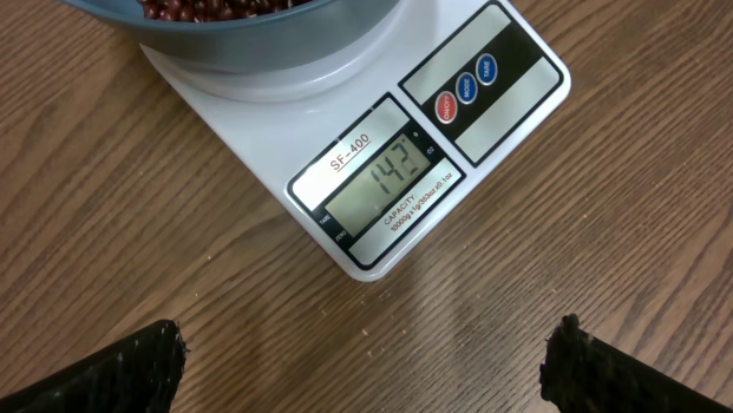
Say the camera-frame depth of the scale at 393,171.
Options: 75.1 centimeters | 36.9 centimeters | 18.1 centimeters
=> 18.1 centimeters
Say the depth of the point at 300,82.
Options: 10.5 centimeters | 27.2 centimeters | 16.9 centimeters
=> 16.9 centimeters
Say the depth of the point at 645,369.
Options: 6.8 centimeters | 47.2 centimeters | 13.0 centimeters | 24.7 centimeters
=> 6.8 centimeters
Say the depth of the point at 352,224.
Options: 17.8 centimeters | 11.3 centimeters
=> 17.8 centimeters
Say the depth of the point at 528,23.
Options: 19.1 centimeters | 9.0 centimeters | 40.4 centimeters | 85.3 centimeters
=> 19.1 centimeters
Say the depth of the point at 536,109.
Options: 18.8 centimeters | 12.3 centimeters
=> 18.8 centimeters
